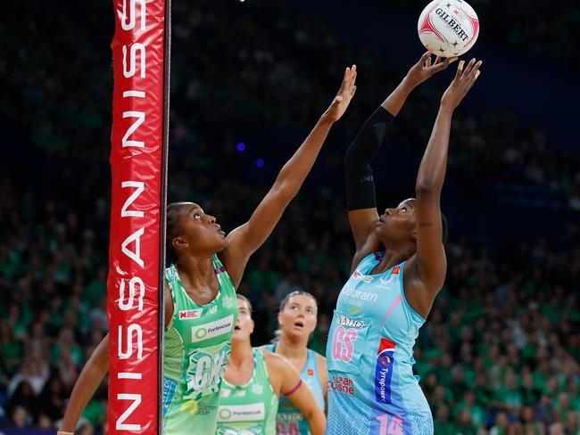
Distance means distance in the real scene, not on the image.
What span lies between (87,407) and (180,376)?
10.4m

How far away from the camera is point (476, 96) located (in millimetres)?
39000

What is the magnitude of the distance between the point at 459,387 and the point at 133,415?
17258mm

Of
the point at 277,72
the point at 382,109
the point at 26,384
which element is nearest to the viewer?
the point at 382,109

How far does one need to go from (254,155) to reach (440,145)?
20.5 m

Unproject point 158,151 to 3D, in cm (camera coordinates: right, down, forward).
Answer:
(-54, -27, 716)

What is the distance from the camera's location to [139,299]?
699 cm

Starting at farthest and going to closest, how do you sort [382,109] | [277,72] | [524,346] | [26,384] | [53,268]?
[277,72] → [524,346] → [53,268] → [26,384] → [382,109]

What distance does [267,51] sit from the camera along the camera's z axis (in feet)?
114

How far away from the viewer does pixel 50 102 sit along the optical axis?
26.6 m

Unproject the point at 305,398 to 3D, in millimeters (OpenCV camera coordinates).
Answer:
(108, 1254, 12141)

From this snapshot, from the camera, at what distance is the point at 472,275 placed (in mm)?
29359

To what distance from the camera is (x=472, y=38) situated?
962 cm

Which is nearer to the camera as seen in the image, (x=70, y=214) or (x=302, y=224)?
(x=70, y=214)

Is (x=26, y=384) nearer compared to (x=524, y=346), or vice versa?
(x=26, y=384)

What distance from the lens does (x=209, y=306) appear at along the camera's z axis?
871 centimetres

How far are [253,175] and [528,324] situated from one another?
5.08 meters

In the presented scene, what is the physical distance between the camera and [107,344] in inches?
315

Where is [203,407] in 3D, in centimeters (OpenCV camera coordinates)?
(-44, 95, 877)

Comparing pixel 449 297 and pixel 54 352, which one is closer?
pixel 54 352

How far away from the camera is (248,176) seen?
28.5 m

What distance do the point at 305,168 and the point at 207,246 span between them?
0.86m

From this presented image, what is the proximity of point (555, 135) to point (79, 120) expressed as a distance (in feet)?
49.0
